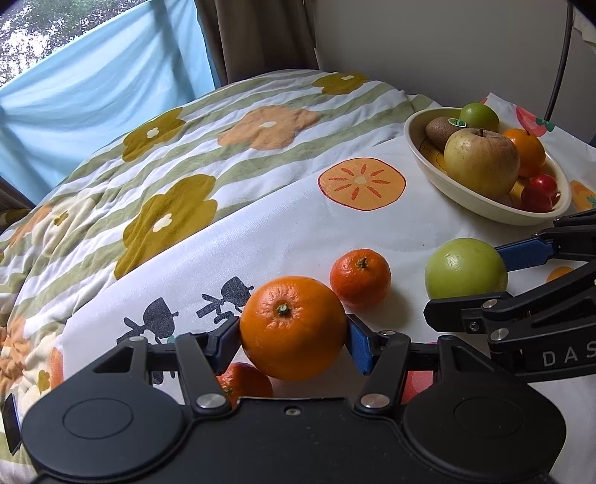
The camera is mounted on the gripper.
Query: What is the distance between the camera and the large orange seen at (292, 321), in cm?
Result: 12.4
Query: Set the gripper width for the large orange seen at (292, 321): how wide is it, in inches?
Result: 2.0
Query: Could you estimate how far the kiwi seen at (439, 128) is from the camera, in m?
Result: 0.244
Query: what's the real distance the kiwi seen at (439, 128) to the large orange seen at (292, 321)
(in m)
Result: 0.259
